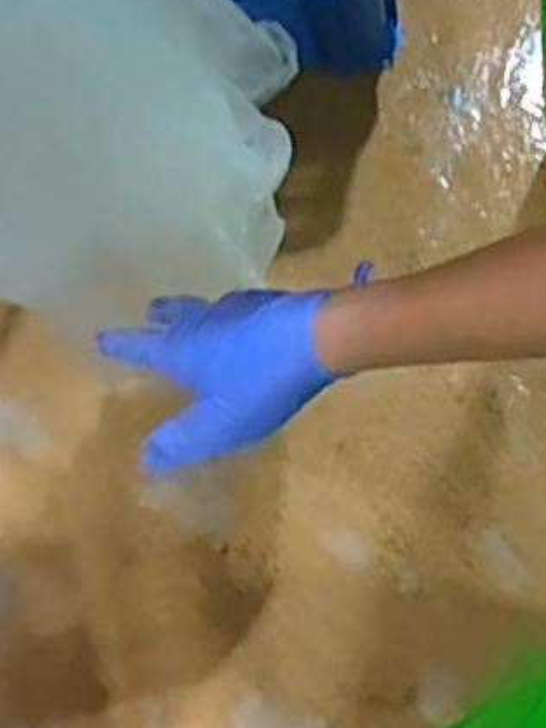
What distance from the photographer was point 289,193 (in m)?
1.541

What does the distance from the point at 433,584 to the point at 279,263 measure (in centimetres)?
46.8

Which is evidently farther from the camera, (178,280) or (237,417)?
(178,280)

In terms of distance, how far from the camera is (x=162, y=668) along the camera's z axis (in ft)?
4.616

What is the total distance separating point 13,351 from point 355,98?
60.9 centimetres

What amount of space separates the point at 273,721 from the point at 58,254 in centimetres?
69.1

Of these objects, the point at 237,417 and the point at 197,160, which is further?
the point at 197,160

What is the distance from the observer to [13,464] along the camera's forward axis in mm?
1517

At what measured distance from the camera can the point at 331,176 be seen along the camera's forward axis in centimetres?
152.1

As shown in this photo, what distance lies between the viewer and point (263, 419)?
1.656 ft

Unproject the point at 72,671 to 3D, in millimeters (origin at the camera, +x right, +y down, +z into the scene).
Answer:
(-248, 386, 1430)

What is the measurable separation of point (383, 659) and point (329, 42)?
81.9 centimetres

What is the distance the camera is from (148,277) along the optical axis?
3.368 ft

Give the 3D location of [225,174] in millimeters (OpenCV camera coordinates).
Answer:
(-41, -168, 950)

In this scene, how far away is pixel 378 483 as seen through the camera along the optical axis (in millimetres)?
1399

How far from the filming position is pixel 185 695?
4.575ft

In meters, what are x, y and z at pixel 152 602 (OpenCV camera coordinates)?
(-0.150, 0.301, 1.423)

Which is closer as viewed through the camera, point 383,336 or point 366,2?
point 383,336

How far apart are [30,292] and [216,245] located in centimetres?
16.9

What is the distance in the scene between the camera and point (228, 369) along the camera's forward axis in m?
0.515

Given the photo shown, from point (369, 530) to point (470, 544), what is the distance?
13.1 cm

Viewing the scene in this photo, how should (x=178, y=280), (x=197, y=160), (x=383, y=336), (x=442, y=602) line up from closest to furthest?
(x=383, y=336), (x=197, y=160), (x=178, y=280), (x=442, y=602)

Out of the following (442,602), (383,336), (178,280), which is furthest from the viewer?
(442,602)
